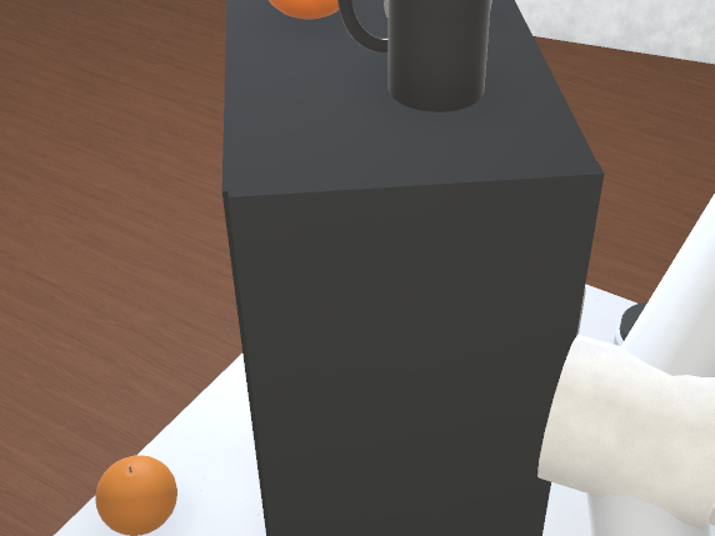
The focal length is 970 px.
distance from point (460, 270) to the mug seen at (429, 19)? approx. 6.2 inches
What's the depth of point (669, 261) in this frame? approx. 102.1 inches
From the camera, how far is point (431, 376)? approx. 26.6 inches
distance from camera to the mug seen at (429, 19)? approx. 23.4 inches
